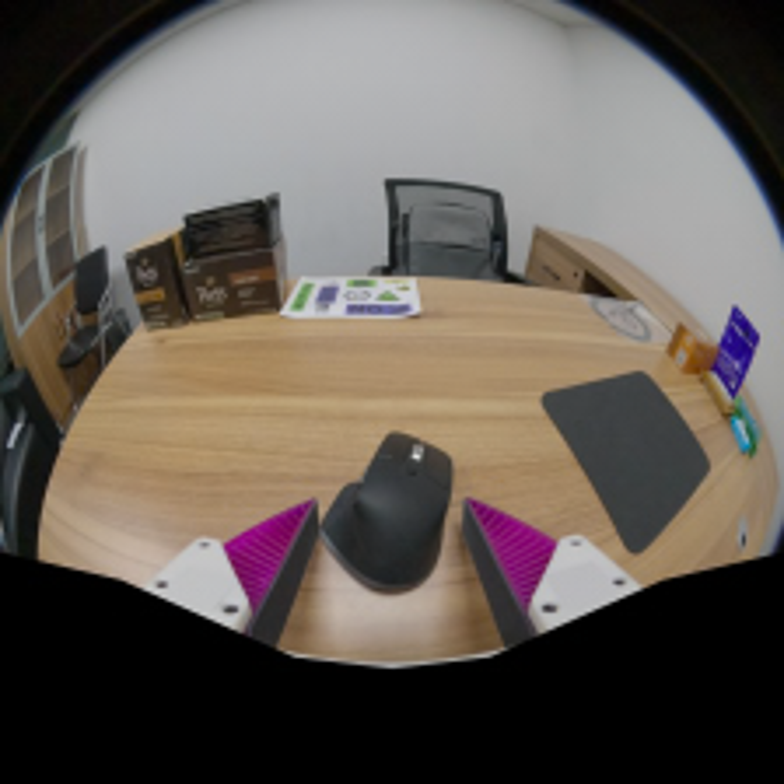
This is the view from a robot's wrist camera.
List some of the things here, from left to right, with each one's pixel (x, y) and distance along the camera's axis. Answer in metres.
1. dark brown box: [152, 267], 0.308 m
2. dark brown box: [232, 285], 0.368 m
3. sticker sheet: [313, 295], 0.453 m
4. black computer mouse: [386, 526], 0.166 m
5. black office chair: [435, 229], 0.803 m
6. wooden cabinet: [561, 260], 0.982 m
7. sticker sheet: [631, 320], 0.498 m

